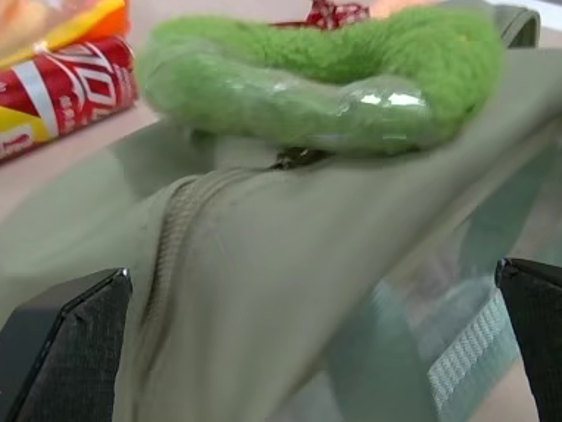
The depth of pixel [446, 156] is 0.124m.
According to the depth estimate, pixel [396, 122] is 0.122m from the camera.
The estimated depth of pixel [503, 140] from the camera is 0.132m.
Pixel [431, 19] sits 0.139m from the camera.
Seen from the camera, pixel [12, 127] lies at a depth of 0.367m.
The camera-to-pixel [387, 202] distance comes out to 0.117m.
